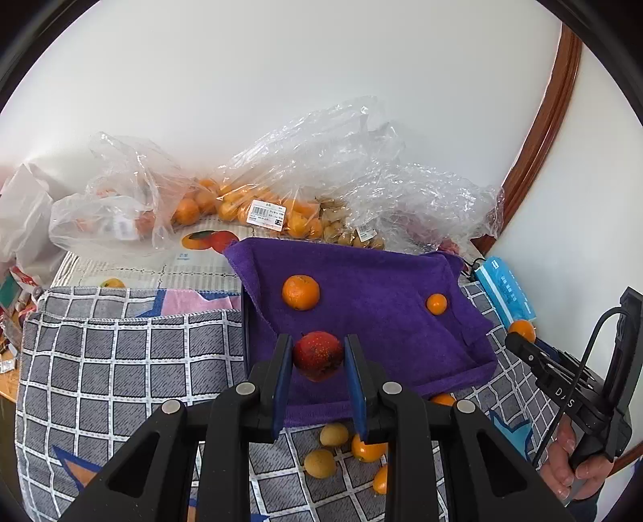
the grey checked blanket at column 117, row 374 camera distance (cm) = 16.5
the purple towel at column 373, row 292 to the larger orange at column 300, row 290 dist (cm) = 12.1
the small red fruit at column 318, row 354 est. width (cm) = 2.2
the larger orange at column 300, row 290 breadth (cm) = 4.1
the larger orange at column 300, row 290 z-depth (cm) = 26.4
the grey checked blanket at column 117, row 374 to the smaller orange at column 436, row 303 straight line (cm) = 40.3
